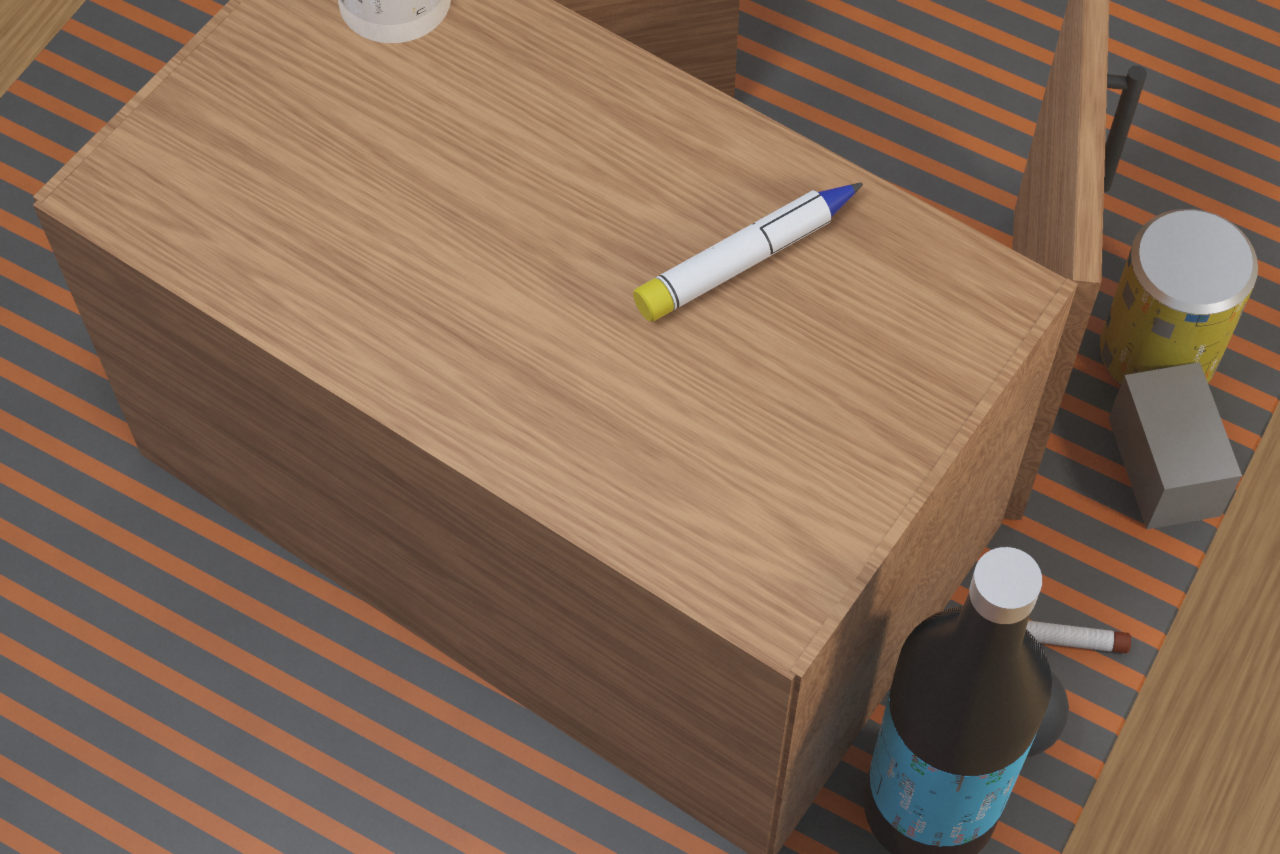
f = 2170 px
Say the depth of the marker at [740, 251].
Approx. 1.07 m.
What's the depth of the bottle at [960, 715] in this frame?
Approx. 1.03 m.
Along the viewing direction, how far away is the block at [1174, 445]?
Approx. 1.28 m.
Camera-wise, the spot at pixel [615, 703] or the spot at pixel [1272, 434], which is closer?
The spot at pixel [615, 703].
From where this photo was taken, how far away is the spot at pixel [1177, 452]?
Approx. 1.27 m.
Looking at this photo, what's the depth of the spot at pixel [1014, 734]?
Approx. 1.04 m.
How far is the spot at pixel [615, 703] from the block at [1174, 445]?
Approx. 0.38 m.
